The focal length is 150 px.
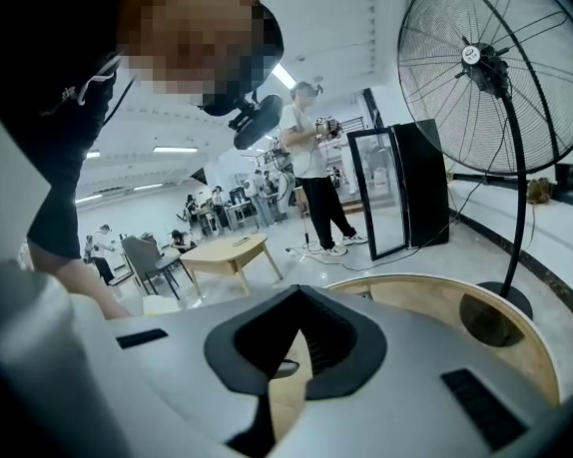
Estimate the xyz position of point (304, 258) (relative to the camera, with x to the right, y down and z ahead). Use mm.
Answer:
(212, 350, 1733)

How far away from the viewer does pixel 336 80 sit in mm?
2370

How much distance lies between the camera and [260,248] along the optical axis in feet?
4.14

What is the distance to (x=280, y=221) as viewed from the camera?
14.754ft

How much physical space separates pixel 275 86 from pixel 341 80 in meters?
1.61

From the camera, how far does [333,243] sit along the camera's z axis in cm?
162.9

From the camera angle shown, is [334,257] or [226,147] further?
[226,147]

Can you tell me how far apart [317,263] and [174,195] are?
6.63 meters

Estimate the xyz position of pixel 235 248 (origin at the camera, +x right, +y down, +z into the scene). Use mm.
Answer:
(-418, 165, 1207)

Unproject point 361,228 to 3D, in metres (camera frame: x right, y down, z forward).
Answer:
(1.112, 0.000, 2.062)

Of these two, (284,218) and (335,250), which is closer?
(335,250)

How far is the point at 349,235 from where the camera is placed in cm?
167.9

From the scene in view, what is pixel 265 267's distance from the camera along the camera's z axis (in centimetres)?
182.1

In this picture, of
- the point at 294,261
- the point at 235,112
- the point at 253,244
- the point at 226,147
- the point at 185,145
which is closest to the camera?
the point at 253,244

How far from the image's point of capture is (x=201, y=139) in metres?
3.73

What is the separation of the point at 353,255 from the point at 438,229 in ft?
2.79

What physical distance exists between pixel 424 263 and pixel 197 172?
7148mm

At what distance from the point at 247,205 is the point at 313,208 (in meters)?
4.05

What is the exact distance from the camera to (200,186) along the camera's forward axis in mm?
5934

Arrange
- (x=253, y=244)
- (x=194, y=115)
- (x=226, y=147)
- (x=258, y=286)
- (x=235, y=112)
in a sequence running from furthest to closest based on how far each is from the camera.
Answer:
(x=226, y=147), (x=235, y=112), (x=194, y=115), (x=258, y=286), (x=253, y=244)

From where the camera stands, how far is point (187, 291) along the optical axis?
175.6 cm

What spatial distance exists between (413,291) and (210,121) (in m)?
4.60

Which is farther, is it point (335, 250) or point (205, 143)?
point (205, 143)
